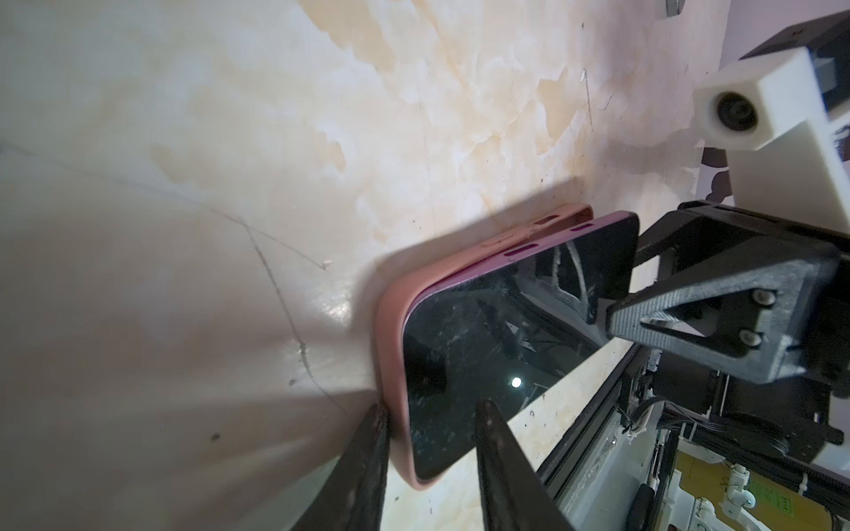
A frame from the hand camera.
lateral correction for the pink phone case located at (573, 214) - right
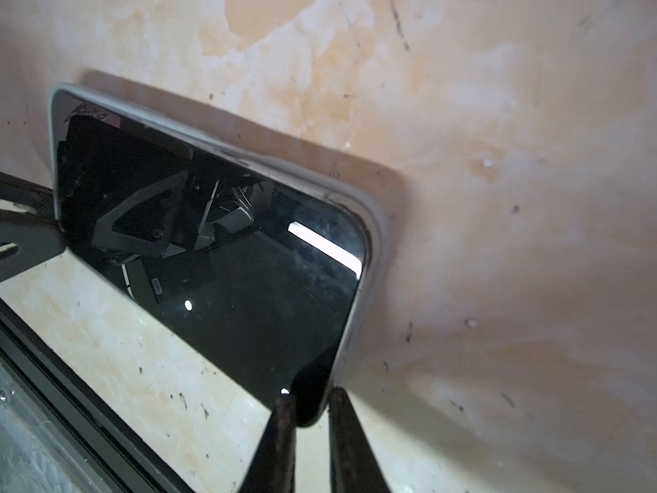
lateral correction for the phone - left
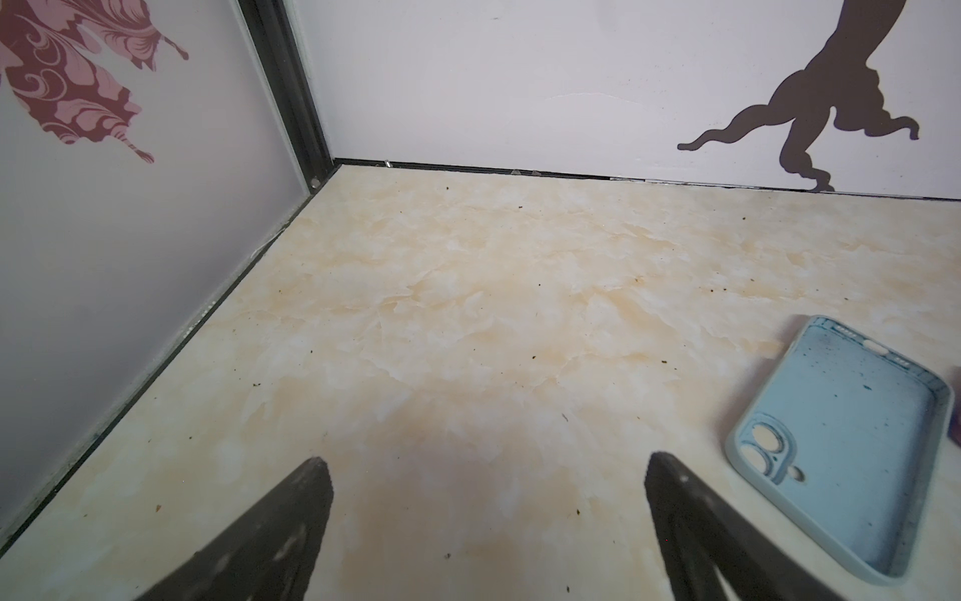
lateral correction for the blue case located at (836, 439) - right
